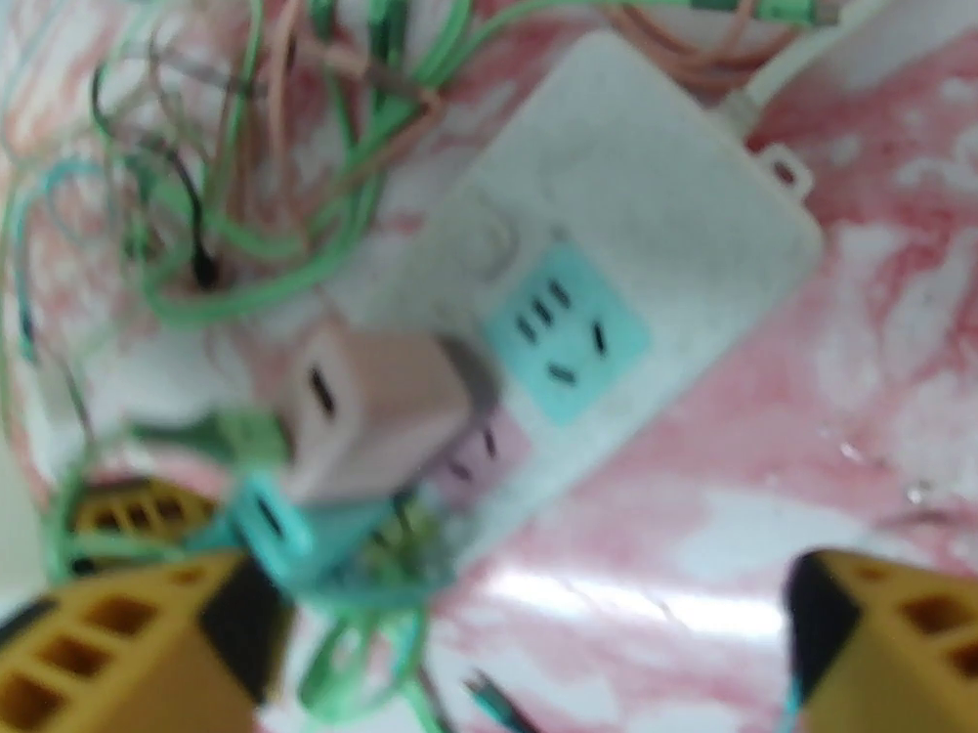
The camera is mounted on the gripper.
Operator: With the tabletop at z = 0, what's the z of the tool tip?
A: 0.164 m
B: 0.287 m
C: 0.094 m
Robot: C
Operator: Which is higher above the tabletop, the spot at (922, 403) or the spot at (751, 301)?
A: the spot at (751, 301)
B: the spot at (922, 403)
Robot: A
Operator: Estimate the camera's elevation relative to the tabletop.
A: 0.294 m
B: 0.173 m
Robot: B
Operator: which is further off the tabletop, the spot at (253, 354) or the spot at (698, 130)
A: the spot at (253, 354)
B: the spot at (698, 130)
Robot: B
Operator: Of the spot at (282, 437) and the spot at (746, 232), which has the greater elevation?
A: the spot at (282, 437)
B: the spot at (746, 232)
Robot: A
